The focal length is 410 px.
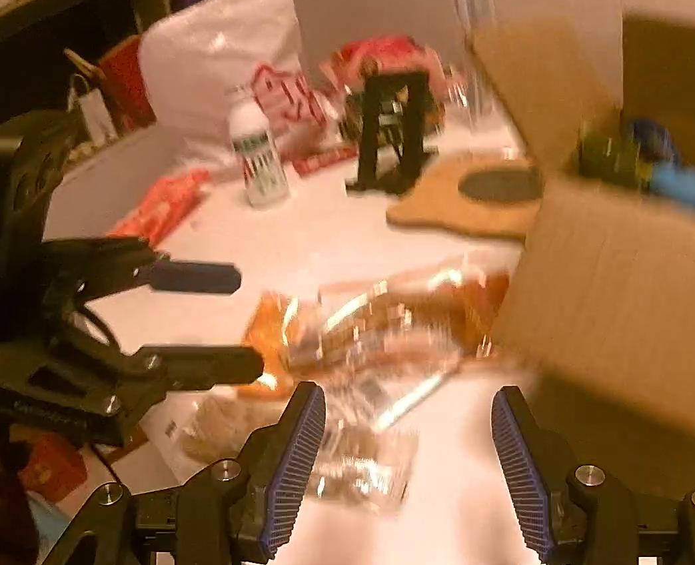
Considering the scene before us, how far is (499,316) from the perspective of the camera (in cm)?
13.8

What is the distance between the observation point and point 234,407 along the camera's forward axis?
22.6cm

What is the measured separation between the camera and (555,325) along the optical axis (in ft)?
0.405

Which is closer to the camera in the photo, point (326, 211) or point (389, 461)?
point (389, 461)

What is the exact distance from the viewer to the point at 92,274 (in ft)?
0.643

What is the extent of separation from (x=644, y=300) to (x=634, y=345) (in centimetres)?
1.5

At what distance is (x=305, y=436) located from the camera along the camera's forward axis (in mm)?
101

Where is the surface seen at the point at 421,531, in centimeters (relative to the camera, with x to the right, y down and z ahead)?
(2.9, 10.8, 15.2)

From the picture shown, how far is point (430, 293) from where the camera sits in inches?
9.54

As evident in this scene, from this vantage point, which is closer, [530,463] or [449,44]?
[530,463]

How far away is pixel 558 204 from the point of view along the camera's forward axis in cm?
13.2

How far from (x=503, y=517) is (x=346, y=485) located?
0.245 ft

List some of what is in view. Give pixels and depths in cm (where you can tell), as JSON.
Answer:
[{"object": "white bottle", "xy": [262, 163], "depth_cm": 44.4}, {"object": "white plastic bag", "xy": [224, 43], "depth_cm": 46.4}, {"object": "black stand", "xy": [395, 136], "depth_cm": 43.8}, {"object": "open cardboard box", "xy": [671, 303], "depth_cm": 9.8}, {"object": "clear packet", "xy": [357, 463]}, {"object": "orange snack packet", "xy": [377, 317], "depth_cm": 24.4}]

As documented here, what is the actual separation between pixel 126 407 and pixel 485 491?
153mm

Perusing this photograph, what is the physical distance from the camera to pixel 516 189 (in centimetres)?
35.5

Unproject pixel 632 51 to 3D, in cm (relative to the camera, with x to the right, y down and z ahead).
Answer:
(17.5, -15.1, 18.5)

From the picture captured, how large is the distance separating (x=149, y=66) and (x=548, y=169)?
0.558m

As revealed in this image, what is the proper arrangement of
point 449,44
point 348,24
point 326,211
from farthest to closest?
point 348,24
point 449,44
point 326,211
